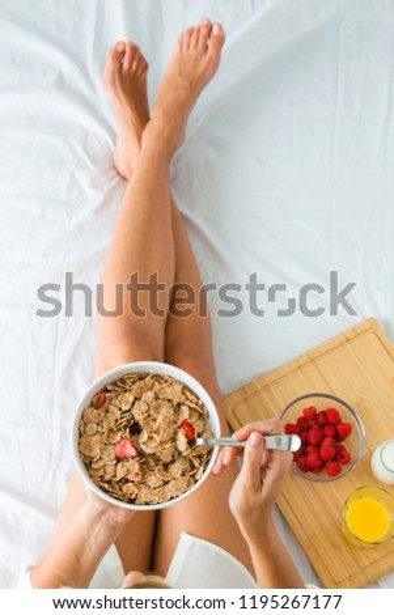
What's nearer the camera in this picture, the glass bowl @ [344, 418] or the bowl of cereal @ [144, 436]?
bowl of cereal
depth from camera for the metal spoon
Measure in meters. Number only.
1.23
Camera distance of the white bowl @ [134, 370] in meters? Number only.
1.24
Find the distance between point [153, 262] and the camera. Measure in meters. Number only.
1.50
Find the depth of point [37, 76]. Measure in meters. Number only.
1.74
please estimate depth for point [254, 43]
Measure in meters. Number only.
1.77
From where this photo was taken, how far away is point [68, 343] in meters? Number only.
1.58
